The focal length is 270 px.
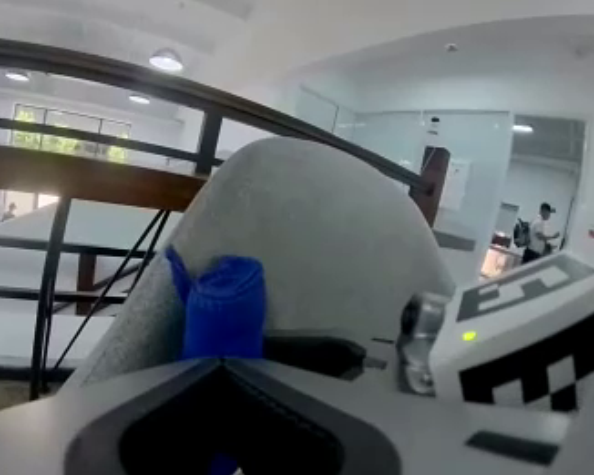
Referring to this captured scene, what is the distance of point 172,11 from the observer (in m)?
3.518

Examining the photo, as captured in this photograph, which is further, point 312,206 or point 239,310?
point 312,206

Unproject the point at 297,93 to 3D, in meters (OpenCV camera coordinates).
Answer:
(0.095, -2.114, 3.858)

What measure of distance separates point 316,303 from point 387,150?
4545 millimetres

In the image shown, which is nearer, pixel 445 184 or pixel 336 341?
pixel 336 341

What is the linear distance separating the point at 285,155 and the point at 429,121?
4.387 m

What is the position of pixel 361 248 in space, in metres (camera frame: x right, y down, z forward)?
(0.059, 0.010, 0.260)

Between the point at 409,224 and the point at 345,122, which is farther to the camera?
the point at 345,122

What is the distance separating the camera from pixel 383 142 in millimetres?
4346

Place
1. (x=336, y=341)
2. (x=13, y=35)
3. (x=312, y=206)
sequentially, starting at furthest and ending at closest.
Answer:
(x=13, y=35), (x=312, y=206), (x=336, y=341)

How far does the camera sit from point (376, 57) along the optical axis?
244.5 cm

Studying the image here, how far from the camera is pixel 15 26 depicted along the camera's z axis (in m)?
2.647

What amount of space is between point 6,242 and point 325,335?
3.443ft

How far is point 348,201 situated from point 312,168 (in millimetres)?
48

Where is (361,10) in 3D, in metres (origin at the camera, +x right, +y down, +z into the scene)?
(0.762, -2.159, 2.284)

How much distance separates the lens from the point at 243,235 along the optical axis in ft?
0.600

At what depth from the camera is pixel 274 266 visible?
196mm

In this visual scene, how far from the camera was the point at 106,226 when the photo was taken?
84.7 cm

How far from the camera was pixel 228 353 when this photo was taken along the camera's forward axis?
134 millimetres

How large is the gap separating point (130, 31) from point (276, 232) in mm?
6168

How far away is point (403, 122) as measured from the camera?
4111mm

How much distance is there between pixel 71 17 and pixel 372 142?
5.902 meters

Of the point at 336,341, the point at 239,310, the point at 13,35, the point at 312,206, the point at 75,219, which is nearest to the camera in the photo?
the point at 239,310
